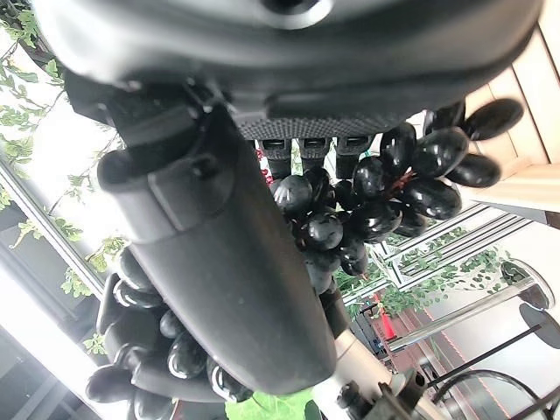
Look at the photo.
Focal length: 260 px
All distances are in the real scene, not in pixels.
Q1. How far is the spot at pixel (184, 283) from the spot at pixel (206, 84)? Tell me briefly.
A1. approx 0.051 m

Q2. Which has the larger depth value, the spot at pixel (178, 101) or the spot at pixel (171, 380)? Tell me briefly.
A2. It would be the spot at pixel (171, 380).

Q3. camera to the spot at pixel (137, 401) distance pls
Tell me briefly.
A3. The depth is 0.140 m.

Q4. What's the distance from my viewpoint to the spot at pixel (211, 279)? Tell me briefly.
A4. Around 0.074 m.

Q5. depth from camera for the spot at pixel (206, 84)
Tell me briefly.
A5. Looks like 0.056 m.

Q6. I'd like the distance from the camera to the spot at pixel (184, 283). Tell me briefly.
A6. Roughly 0.074 m.

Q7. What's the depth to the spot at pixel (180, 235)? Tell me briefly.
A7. Around 0.068 m.

